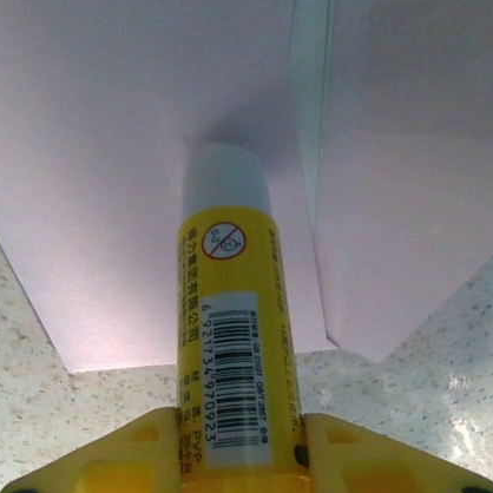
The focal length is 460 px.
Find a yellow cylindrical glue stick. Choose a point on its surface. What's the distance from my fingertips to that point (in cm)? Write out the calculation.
Where the fingertips would meet: pixel (248, 438), depth ≈ 9.3 cm
Yellow cylindrical glue stick: pixel (243, 453), depth ≈ 7.7 cm
Forward = object depth - fingertip depth = 7.7 - 9.3 = -1.6 cm
Right of the fingertips ≈ -0.1 cm
Down from the fingertips ≈ -0.3 cm
Distance = √(forward² + right² + down²) = √((-1.6)² + (-0.1)² + (-0.3)²) = 1.6 cm
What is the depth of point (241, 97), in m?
0.118
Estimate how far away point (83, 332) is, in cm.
17.4
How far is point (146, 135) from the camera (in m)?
0.124
